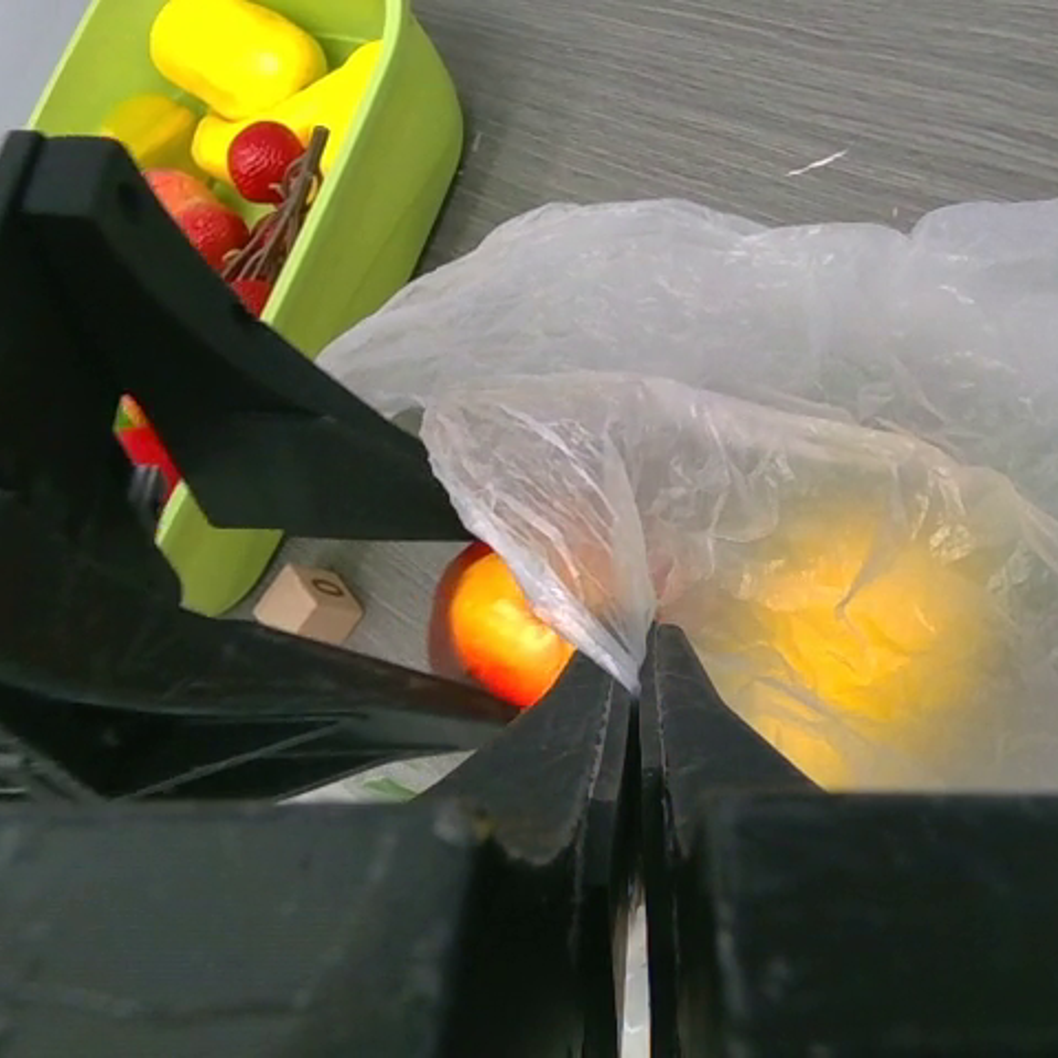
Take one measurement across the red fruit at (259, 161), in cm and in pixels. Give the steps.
Actual span ≈ 3.8 cm
Opposite edges: (245, 196), (277, 123)
Apparent span = √((277 - 245)² + (196 - 123)²) = 80 px
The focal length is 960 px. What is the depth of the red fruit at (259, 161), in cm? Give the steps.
Depth = focal length × actual span / apparent span = 960 × 3.8 / 80 = 45.6 cm
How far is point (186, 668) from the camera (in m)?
0.157
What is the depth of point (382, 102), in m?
0.402
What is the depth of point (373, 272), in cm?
44.1
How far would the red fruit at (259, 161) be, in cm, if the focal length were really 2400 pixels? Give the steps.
Depth = focal length × actual span / apparent span = 2400 × 3.8 / 80 = 114.0 cm
